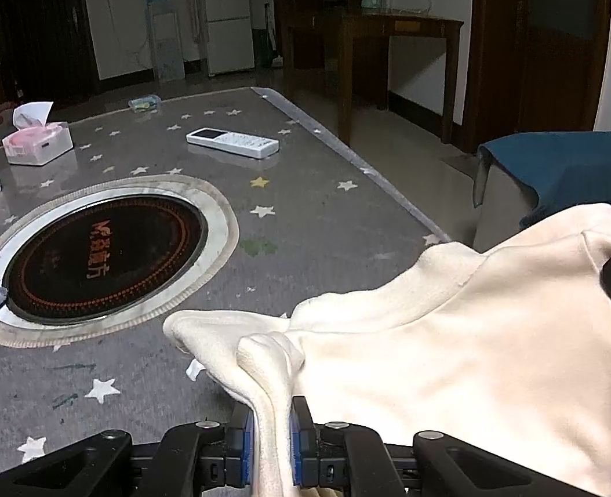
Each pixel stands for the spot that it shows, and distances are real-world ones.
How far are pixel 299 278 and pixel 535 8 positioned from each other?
2.285m

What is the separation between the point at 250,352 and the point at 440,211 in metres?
1.826

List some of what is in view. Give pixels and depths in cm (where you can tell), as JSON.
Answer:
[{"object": "round black cooktop", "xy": [106, 258], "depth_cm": 41.9}, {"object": "white remote control", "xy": [232, 142], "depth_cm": 62.3}, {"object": "star-patterned table", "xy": [315, 207], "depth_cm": 48.7}, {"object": "cream garment", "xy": [471, 351]}]

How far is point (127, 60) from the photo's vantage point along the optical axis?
420.0cm

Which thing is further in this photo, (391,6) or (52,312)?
(391,6)

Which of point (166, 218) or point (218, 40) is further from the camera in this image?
point (218, 40)

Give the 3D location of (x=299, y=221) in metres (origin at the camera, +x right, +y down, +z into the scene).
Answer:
(-0.006, -0.029, 0.462)

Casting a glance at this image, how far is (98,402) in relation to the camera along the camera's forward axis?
10.45 inches

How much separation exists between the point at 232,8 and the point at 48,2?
2.006m

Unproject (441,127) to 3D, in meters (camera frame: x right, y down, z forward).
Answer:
(0.876, -0.788, 2.609)

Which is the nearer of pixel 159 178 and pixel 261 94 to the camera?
pixel 159 178

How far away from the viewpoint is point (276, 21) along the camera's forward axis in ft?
14.189

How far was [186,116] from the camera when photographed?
811mm

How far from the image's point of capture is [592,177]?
1.038m

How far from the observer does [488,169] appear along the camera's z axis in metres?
1.164

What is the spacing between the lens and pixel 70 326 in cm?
33.3

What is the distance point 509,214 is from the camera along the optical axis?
1110 millimetres

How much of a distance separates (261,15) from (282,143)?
14.637ft
